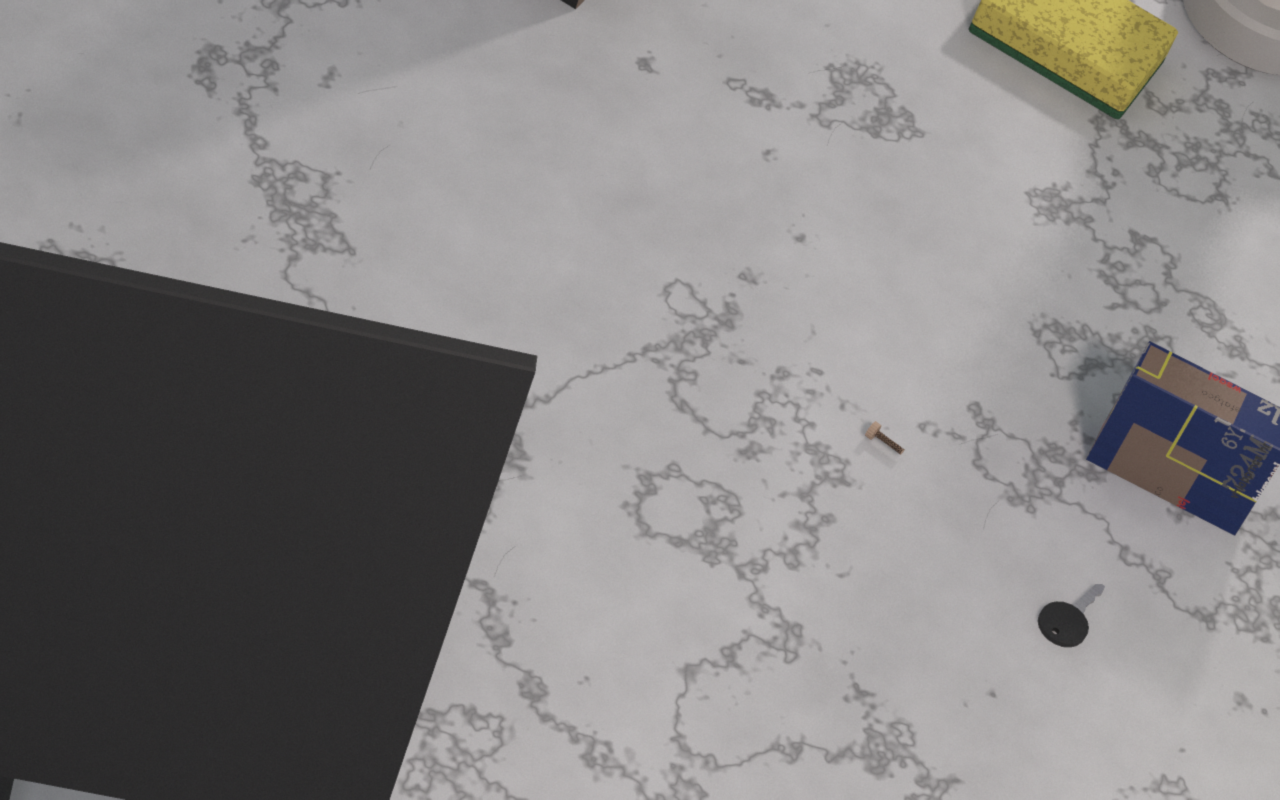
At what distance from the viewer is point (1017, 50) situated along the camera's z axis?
2.002 meters

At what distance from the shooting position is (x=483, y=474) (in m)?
1.273

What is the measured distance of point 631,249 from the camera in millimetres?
1839

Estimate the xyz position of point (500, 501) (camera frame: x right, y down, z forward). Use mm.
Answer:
(-70, 51, 1711)

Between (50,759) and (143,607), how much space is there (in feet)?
0.405

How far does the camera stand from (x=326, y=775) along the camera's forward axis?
143.5 cm

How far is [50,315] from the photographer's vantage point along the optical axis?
4.006ft

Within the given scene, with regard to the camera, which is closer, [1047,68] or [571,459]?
[571,459]

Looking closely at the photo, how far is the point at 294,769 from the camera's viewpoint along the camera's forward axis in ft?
4.702

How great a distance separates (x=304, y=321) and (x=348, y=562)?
0.140 metres

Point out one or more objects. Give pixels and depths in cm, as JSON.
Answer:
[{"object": "box", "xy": [1191, 438], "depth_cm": 177.9}, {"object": "key", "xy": [1067, 619], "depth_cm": 174.7}]

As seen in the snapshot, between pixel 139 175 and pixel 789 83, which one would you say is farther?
pixel 789 83

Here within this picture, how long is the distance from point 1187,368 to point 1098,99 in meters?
0.268

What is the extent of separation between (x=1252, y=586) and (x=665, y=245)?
36.2 centimetres

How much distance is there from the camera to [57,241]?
5.734ft

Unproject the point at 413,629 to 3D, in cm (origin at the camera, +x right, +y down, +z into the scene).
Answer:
(-9.0, 9.1, 135.1)

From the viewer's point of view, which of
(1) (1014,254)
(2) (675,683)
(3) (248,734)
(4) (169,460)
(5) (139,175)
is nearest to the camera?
(4) (169,460)

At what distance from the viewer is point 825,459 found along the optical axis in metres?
1.779
